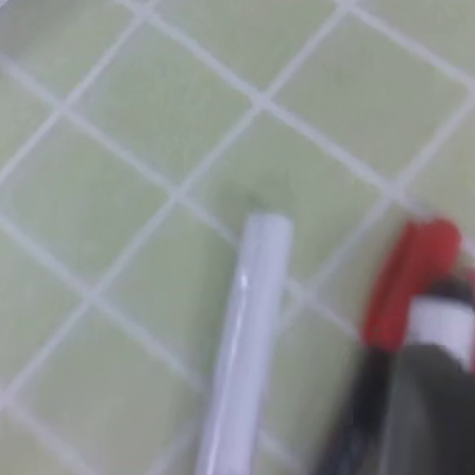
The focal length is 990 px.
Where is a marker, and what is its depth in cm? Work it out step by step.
Pixel: (253, 304)
Endpoints: (210, 408), (260, 417)
Apparent size = √((260 − 210)² + (417 − 408)²) = 51 px
Real size ≈ 1.4 cm
Depth = focal length × real size ÷ apparent size = 990 × 1.4 ÷ 51 = 27.2 cm
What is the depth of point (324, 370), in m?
0.277
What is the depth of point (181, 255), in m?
0.290
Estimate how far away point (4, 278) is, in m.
0.296
